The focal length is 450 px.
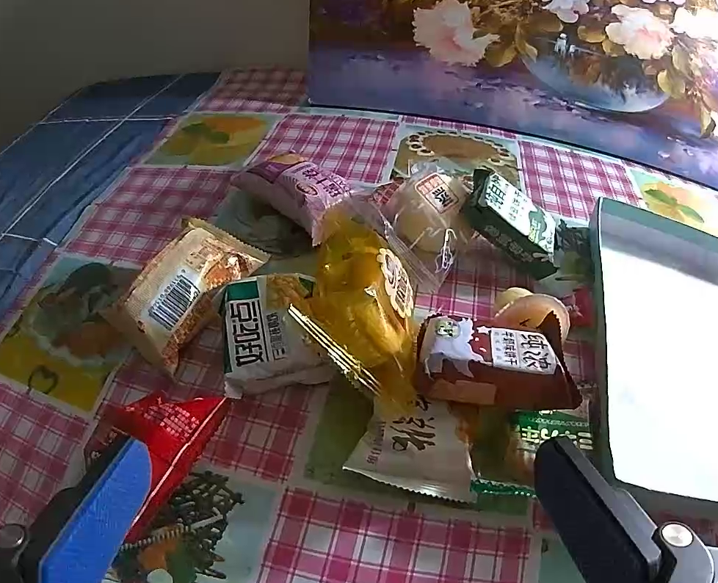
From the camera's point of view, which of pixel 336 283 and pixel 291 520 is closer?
pixel 291 520

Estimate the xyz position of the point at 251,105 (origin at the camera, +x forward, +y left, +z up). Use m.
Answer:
(0.488, 0.124, 0.220)

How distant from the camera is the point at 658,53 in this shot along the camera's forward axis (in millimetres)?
349

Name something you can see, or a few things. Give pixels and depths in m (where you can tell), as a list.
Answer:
- green-white pack (269, 337): 0.234 m
- yellow bag (369, 304): 0.209 m
- green carton (511, 223): 0.278 m
- beige pack (184, 294): 0.249 m
- brown biscuit pack (497, 368): 0.198 m
- red pack (165, 429)

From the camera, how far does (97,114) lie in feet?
1.690

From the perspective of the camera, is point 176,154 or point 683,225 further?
point 176,154

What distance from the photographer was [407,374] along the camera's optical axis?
213 mm

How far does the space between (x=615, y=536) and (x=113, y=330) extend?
29.4cm

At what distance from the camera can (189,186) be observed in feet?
1.234

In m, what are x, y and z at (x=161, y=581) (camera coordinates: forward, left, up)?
(0.165, 0.092, -0.136)

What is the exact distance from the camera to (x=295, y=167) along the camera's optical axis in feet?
1.067

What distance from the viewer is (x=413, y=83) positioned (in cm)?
44.2

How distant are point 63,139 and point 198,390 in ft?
1.491

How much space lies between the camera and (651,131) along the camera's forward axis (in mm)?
397

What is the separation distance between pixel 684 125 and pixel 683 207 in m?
0.103

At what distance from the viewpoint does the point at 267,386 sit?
0.230 metres

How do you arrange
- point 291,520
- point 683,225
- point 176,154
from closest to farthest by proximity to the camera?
1. point 291,520
2. point 683,225
3. point 176,154

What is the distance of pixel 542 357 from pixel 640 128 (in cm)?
36.4
